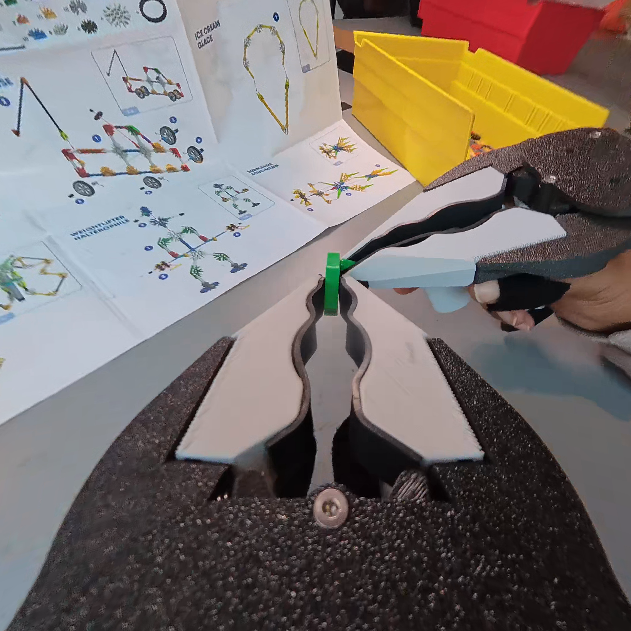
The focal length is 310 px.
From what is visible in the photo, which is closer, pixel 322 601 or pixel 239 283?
pixel 322 601

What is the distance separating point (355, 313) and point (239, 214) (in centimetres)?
25.1

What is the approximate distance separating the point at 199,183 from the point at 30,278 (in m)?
0.174

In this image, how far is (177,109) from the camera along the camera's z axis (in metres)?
0.314

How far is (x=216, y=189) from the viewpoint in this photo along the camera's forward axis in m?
0.339

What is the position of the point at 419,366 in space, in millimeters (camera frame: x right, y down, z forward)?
(29, 14, 85)

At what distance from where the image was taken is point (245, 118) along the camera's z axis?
358 mm

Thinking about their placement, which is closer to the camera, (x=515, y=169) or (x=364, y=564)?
(x=364, y=564)

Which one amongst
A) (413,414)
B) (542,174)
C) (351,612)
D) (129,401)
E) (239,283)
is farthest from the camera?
(239,283)

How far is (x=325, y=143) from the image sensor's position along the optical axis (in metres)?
0.419

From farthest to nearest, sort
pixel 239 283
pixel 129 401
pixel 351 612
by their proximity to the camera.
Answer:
1. pixel 239 283
2. pixel 129 401
3. pixel 351 612

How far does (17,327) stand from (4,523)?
0.389 ft

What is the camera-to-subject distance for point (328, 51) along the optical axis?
14.60 inches

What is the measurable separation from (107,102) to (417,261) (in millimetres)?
314

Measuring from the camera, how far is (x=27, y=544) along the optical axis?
15.2 cm

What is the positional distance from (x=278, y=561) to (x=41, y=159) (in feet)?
1.232

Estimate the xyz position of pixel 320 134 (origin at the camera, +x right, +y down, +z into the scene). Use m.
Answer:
(0.008, -0.248, 0.420)

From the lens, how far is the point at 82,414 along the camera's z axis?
188 millimetres

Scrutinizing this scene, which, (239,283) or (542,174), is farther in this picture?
(239,283)

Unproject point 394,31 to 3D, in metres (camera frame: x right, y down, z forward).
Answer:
(0.179, -0.637, 0.674)

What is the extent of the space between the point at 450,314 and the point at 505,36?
617 mm

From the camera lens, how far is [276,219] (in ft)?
1.040

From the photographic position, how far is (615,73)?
2.285 ft
